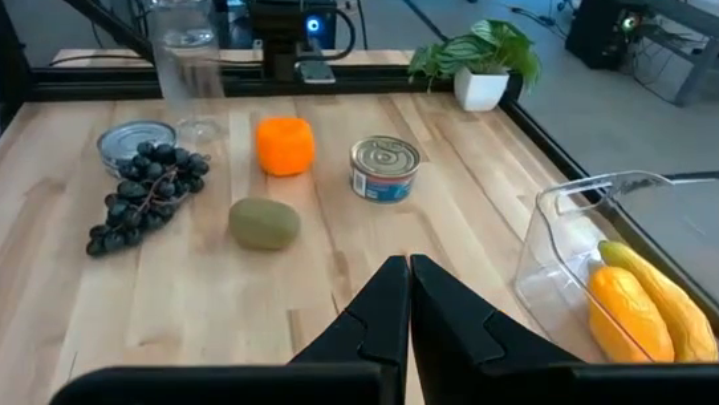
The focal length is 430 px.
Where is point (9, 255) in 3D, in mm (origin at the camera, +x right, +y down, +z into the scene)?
(-328, 50, 414)

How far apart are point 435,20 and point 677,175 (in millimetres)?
2326

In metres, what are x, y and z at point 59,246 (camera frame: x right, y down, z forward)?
(-0.292, 0.043, 0.427)

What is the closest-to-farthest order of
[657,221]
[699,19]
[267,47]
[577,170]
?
[657,221] → [577,170] → [267,47] → [699,19]

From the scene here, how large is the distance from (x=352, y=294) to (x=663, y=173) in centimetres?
242.0

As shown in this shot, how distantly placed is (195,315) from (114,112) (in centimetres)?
38.8

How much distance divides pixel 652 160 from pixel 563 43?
1.735 m

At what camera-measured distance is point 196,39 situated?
506mm

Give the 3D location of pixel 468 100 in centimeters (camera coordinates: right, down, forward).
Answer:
(18.0, -16.7, 70.1)

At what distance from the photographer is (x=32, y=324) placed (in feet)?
1.188

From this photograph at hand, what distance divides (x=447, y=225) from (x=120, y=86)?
0.515 metres

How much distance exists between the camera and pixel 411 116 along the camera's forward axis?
69.1 cm

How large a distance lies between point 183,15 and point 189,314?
0.323 m

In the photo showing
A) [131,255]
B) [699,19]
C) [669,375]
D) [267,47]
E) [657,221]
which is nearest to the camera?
[669,375]

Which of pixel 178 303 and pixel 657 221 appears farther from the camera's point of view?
pixel 657 221

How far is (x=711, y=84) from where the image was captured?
2.921 m

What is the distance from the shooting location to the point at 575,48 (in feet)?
11.028

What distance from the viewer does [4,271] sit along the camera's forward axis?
0.399m

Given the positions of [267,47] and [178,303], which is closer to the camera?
[178,303]

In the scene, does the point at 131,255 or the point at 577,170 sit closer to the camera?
the point at 131,255

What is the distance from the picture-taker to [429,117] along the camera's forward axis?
692 mm

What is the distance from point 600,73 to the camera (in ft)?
10.343

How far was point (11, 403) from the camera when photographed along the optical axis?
31.5 centimetres
